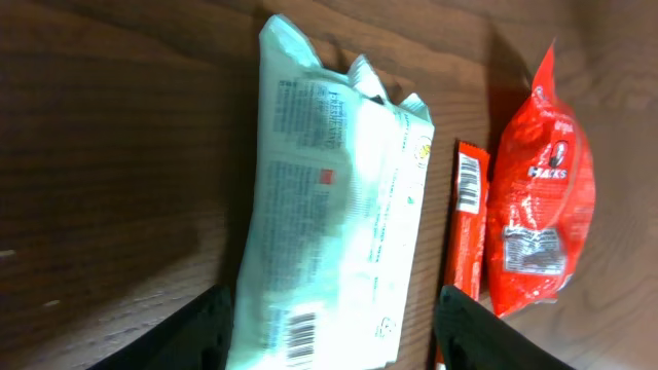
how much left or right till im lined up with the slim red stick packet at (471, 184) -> Right: 8.1 centimeters
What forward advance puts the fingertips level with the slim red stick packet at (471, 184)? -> 10.1 centimeters
